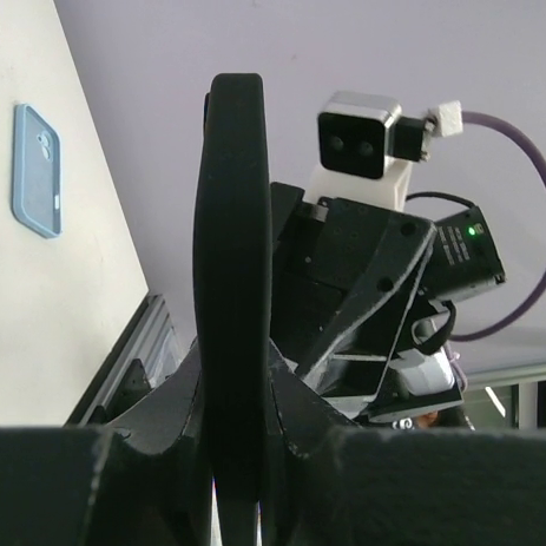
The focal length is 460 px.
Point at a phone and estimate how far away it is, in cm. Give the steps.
Pixel: (234, 271)
Opposite edges: (196, 314), (269, 314)
Size in the image = 269 - 196 = 73 px
True size ≈ 1.2 cm
Depth = focal length × true size / size in the image = 460 × 1.2 / 73 = 7.6 cm
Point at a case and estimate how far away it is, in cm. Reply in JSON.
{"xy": [37, 169], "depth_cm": 54.2}
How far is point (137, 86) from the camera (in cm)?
75.7
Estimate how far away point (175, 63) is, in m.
0.739
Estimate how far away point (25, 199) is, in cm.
50.7
